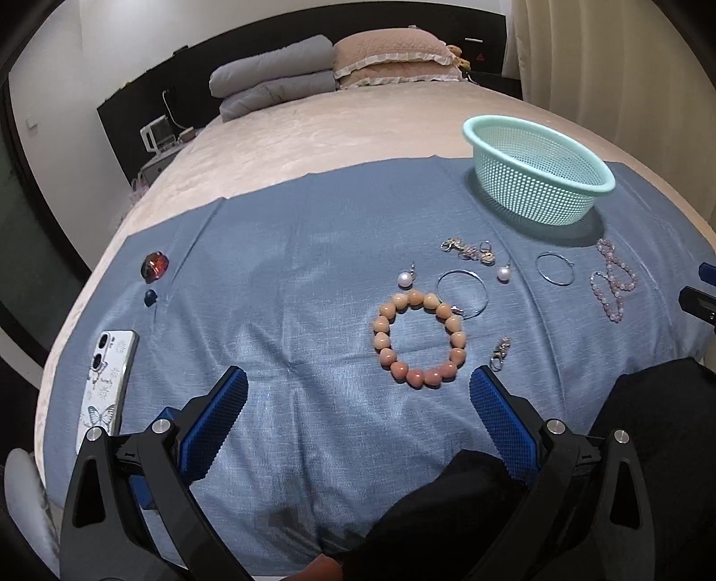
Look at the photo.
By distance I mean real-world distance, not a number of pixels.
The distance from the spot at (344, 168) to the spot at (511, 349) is 34 centimeters.
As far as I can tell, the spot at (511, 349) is 18 centimeters from the camera.
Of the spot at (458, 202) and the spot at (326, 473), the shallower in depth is the spot at (326, 473).
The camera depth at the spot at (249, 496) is 13 centimeters.
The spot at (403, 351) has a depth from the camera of 19 centimeters.
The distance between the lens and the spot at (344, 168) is 39 centimeters.
